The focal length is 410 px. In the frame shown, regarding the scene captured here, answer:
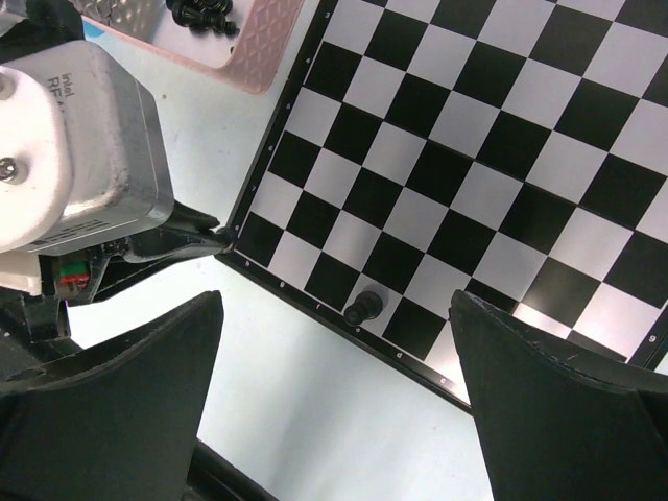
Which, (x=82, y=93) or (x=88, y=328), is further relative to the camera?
(x=88, y=328)

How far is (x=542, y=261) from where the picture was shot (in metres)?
0.24

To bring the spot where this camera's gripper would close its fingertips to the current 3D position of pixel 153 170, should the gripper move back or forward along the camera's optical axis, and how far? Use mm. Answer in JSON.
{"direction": "back", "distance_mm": 42}

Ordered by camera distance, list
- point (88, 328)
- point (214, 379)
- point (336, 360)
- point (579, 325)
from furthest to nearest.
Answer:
point (88, 328), point (214, 379), point (336, 360), point (579, 325)

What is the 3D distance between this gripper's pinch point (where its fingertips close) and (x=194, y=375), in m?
0.05

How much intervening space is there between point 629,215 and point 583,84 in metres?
0.08

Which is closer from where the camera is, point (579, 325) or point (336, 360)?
point (579, 325)

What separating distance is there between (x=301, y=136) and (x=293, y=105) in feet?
0.07

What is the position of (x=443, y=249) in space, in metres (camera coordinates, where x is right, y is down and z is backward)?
(0.065, -0.002, -0.255)

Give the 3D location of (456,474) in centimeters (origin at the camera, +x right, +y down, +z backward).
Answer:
(8.0, 15.0, -27.5)

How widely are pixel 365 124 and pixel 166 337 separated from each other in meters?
0.21

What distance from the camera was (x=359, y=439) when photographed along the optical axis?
11.69 inches

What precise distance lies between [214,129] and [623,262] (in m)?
0.29

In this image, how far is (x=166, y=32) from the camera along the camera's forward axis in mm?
331

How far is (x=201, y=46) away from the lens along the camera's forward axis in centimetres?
32.0

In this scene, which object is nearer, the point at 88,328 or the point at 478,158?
the point at 478,158

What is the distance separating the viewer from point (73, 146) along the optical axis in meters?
0.09

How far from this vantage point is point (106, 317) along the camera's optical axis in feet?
1.22

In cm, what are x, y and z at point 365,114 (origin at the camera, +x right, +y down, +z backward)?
(1.8, -9.1, -26.7)

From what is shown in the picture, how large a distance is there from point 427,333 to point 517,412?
16.9 cm

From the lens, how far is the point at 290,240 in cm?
29.0

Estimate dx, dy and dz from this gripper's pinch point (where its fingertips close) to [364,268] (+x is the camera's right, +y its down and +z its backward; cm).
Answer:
(1.9, -0.6, -12.3)

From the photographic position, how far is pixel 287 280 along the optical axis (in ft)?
0.96

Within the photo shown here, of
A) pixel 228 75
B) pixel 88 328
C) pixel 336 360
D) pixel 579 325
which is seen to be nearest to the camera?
pixel 579 325

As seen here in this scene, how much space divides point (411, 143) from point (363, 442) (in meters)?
0.21

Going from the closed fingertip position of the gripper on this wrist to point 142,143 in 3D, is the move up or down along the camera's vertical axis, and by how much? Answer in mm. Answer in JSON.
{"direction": "up", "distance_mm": 45}

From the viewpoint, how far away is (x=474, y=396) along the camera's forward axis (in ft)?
0.41
